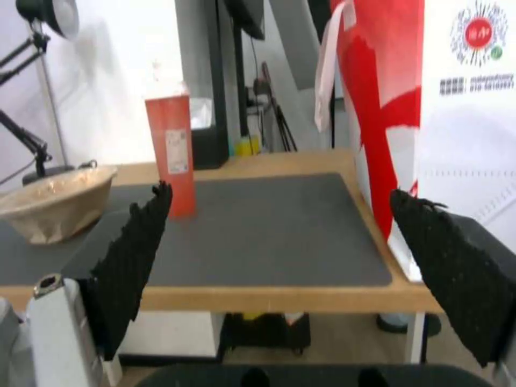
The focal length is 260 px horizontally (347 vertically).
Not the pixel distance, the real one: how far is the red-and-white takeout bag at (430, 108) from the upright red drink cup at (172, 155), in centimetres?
Roughly 39.1 cm in a straight line.
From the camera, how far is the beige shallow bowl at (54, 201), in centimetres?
About 42.0 cm from the camera.
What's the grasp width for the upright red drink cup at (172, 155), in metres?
Something like 0.063 m.
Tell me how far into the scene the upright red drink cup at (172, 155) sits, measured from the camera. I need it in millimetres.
Approximately 471 mm.
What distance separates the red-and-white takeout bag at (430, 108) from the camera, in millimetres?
Close to 264 mm.
